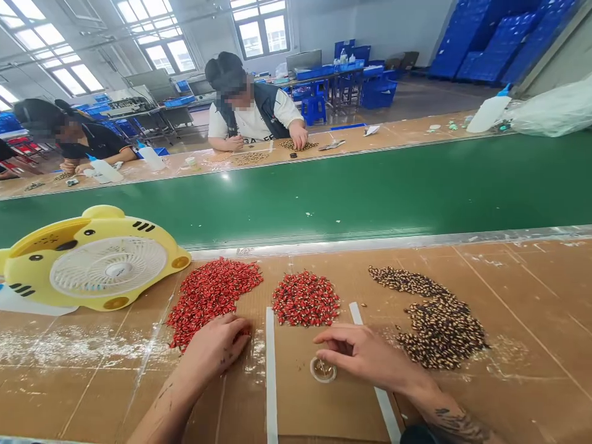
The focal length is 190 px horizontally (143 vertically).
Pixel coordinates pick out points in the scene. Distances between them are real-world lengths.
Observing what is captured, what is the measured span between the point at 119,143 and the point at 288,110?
1291mm

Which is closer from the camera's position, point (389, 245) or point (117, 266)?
point (117, 266)

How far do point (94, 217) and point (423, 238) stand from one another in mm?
713

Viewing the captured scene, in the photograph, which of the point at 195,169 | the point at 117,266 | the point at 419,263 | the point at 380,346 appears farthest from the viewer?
the point at 195,169

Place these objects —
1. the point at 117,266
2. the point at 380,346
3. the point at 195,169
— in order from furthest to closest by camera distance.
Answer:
1. the point at 195,169
2. the point at 117,266
3. the point at 380,346

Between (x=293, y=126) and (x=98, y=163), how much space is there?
1040 millimetres

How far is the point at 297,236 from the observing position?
594 millimetres

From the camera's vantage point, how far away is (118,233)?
320 millimetres

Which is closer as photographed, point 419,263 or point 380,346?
point 380,346

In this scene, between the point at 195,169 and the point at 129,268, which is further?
the point at 195,169

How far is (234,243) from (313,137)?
3.096 ft

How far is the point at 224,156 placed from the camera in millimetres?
1045

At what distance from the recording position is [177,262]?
458 millimetres

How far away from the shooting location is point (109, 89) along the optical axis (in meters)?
3.488

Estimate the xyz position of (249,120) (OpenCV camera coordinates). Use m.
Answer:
(-0.282, -0.803, 1.124)

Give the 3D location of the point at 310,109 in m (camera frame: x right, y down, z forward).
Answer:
(0.207, -2.249, 2.967)

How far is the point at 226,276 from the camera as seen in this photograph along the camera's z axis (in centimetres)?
44.9

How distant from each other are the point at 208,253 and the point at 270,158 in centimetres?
69.1

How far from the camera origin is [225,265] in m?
0.478

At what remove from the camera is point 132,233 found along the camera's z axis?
0.339m

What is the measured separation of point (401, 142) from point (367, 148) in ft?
0.497

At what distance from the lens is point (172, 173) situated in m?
0.990

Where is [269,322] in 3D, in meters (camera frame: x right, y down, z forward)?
(-0.055, 0.267, 0.388)
